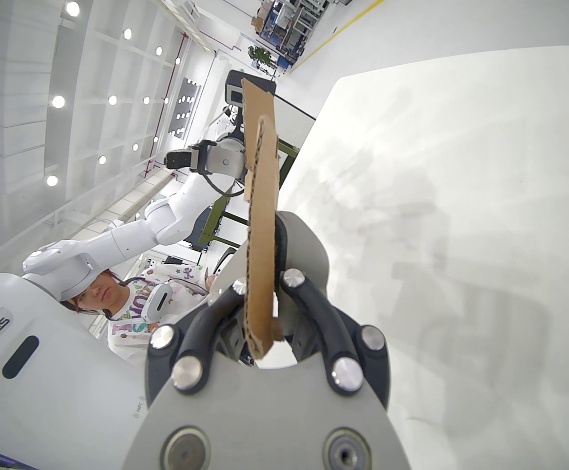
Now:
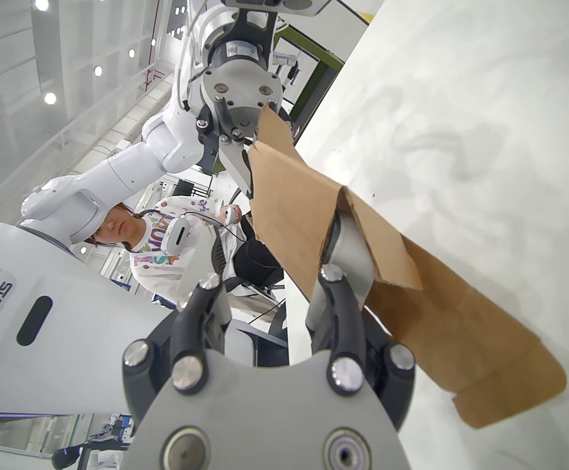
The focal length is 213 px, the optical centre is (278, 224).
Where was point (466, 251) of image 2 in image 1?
[367, 266]
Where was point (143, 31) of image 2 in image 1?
[148, 130]
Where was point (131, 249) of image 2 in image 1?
[111, 317]
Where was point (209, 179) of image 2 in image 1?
[198, 255]
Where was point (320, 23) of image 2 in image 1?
[289, 127]
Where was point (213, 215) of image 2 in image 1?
[196, 282]
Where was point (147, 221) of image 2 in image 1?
[131, 289]
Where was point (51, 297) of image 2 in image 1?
[38, 338]
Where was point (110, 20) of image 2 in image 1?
[119, 120]
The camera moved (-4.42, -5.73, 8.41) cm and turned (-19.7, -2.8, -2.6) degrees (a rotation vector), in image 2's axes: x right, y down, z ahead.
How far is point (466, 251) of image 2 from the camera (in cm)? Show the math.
Same point in image 1: (367, 266)
Lens distortion: too large to triangulate
Depth by eye ≈ 18.1 cm
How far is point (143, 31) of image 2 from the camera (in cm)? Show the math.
Same point in image 1: (148, 130)
Lens distortion: too large to triangulate
Depth by eye ≈ 522.7 cm
